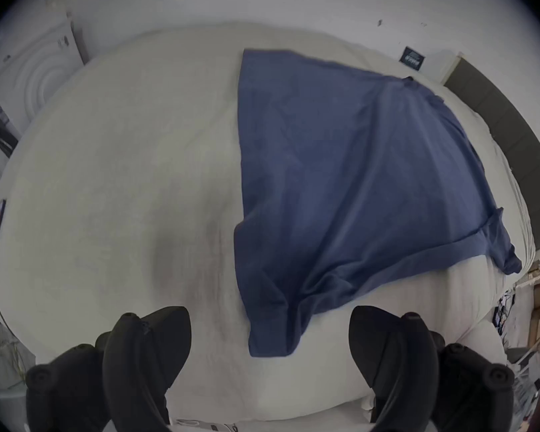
Can you tell how far point column 379, row 160 is from the camera? Use m. Leave out the unit.
0.204

Can you tell how far point column 371, row 92 is from the camera? Use m. Leave out the unit.
0.277

Give me the depth of point column 360, row 95. Use m. Leave out the unit.
0.268

How far do you reckon point column 371, row 92 is from point column 379, row 160? Use m. Leave out the unit.
0.189

What's the distance to point column 287, row 206 from the camera position? Use m. Leave out the unit.
0.165

